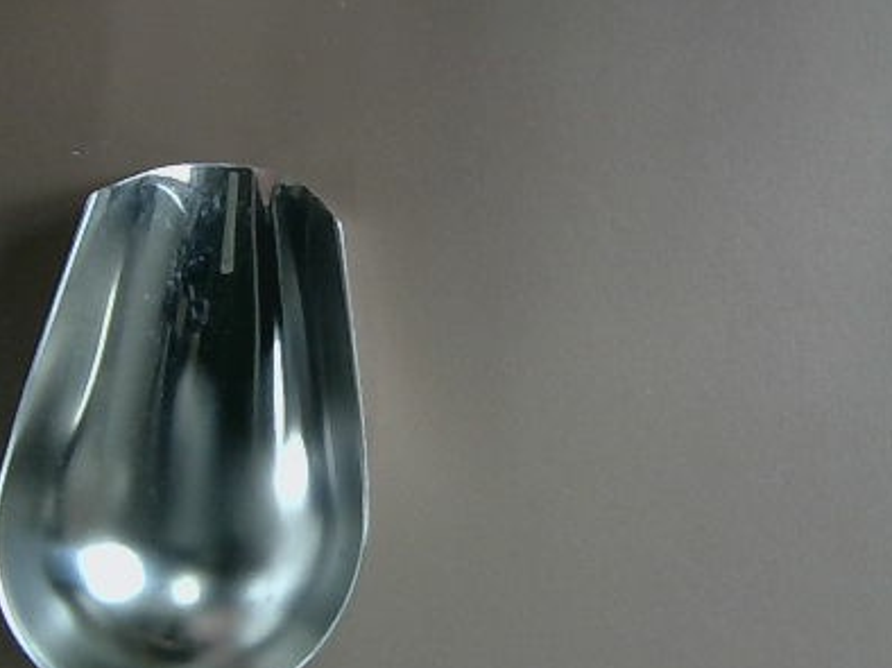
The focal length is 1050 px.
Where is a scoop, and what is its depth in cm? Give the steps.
Position in the image: (179, 517)
Edge pixels: (12, 437), (363, 537)
Size in the image = sqrt((363 - 12)^2 + (537 - 437)^2) = 365 px
Actual size ≈ 9.8 cm
Distance = focal length * actual size / size in the image = 1050 * 9.8 / 365 = 28.2 cm
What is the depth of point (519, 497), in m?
0.327
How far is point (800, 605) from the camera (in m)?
0.335
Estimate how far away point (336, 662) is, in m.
0.326
